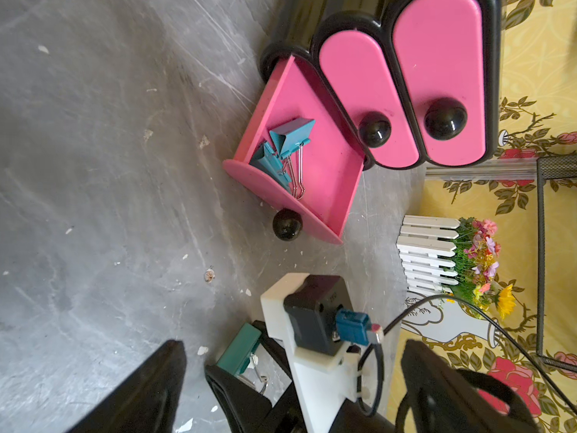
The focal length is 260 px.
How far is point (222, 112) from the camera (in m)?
0.22
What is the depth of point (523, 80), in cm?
54.6
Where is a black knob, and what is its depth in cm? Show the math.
Position in the image: (446, 116)
Endpoints: (431, 105), (459, 132)
Size in the image = √((459 − 431)² + (132 − 105)²) = 39 px
True size ≈ 3.0 cm
Depth = focal length × true size ÷ size in the image = 260 × 3.0 ÷ 39 = 20.0 cm
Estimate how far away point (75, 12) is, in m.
0.14
